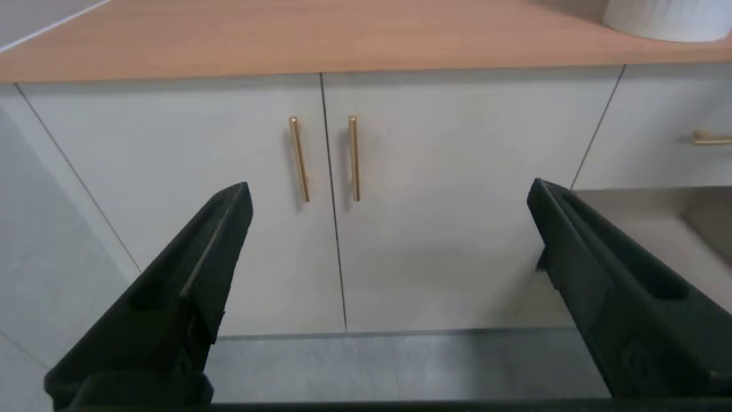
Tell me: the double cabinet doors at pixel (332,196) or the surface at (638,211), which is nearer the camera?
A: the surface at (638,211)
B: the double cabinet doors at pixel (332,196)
B: the double cabinet doors at pixel (332,196)
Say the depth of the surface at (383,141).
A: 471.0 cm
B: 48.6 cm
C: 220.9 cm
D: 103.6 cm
B: 48.6 cm
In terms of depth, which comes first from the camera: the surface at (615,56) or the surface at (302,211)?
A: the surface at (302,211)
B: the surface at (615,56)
B: the surface at (615,56)
